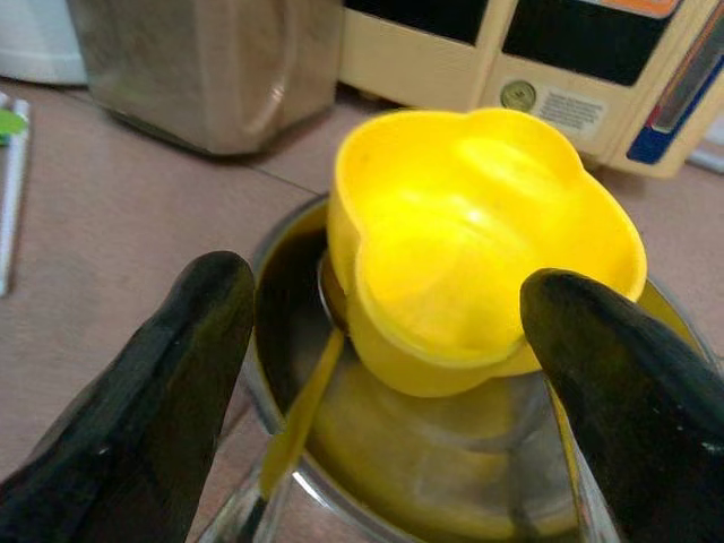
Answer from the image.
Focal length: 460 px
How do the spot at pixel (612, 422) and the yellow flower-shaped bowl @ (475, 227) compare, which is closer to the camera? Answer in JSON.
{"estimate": "spot at pixel (612, 422)"}
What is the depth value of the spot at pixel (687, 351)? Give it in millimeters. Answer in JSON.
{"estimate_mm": 67}
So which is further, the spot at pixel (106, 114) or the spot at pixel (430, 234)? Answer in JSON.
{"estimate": "spot at pixel (106, 114)"}
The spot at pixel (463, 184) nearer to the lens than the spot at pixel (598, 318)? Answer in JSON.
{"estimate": false}
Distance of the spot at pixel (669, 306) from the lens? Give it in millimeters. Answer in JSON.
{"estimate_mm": 209}
